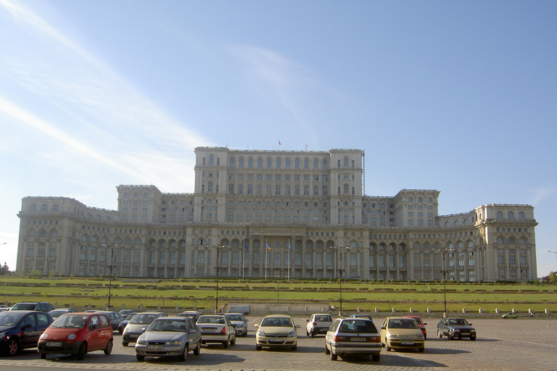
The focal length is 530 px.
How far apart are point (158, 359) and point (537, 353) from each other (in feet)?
65.6

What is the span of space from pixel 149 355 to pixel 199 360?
2375mm

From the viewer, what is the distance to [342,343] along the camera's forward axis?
24.2 metres

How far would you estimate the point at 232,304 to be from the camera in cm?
7094

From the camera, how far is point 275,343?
2792 cm

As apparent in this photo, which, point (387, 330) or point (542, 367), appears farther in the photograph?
point (387, 330)

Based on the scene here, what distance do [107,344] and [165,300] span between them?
50031mm

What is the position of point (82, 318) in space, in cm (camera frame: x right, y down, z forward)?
(-912, 619, 2484)

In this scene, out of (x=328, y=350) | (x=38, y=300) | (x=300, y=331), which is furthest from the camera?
(x=38, y=300)

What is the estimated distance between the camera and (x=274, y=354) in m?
27.1

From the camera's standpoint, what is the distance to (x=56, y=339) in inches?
918

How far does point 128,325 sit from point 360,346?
1375cm

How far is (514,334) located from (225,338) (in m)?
25.2

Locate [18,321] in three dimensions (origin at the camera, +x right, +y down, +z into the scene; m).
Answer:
(-12.32, 6.44, 25.31)

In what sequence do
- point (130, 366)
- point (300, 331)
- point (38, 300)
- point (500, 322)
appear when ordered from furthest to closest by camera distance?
point (38, 300), point (500, 322), point (300, 331), point (130, 366)

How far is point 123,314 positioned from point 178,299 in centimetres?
2939

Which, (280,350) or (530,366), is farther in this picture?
(280,350)

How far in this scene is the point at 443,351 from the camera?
2973cm

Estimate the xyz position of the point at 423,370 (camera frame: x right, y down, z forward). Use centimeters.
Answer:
(598, 761, 2195)

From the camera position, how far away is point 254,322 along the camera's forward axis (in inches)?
2085

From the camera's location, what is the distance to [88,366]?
71.4 feet

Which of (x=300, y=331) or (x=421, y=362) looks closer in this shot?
(x=421, y=362)

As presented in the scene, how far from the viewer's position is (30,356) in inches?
987
